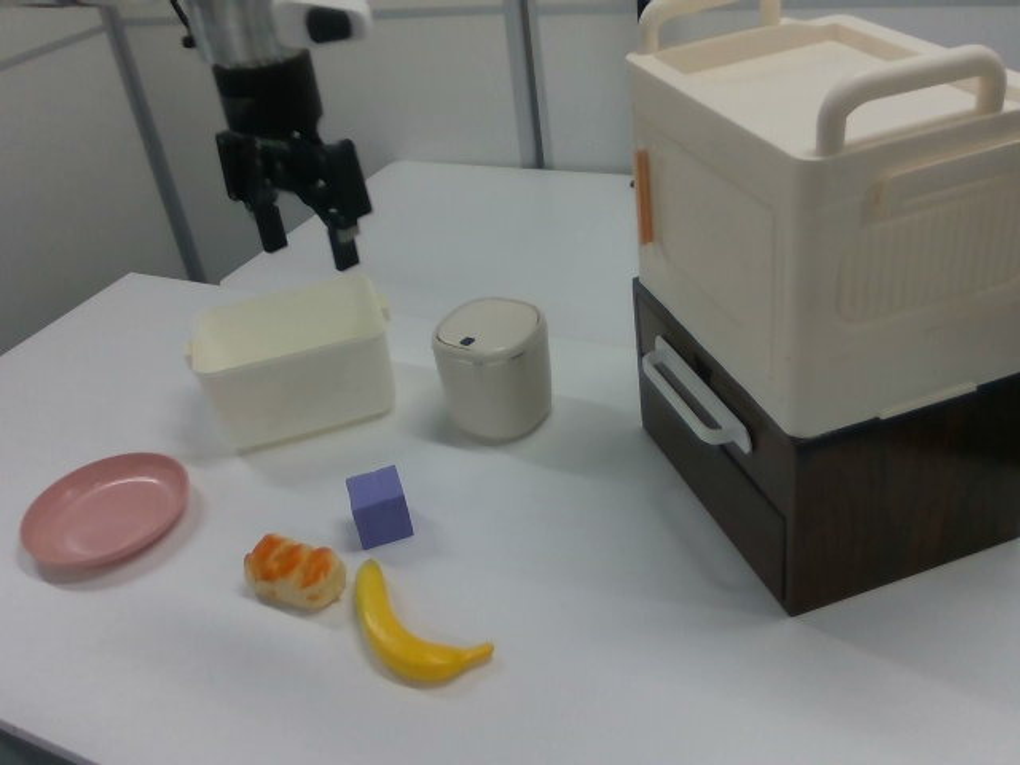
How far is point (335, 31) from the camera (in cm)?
70.2
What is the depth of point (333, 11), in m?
0.696
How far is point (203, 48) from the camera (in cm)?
70.4
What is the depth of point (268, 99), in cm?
71.6
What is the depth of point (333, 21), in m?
0.699
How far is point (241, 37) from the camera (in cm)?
68.6
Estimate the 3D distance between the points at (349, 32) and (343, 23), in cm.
0.8
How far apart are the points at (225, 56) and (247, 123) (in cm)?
5.1
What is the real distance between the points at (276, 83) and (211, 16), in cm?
6.2
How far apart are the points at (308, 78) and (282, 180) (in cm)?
8.6
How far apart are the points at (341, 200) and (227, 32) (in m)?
0.141
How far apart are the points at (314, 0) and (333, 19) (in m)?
0.018
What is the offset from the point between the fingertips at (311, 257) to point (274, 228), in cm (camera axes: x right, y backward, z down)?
-3.5, -1.7, -2.7
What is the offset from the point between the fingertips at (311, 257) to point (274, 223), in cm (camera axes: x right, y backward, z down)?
-3.5, -1.6, -3.1
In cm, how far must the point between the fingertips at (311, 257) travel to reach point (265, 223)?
5.1
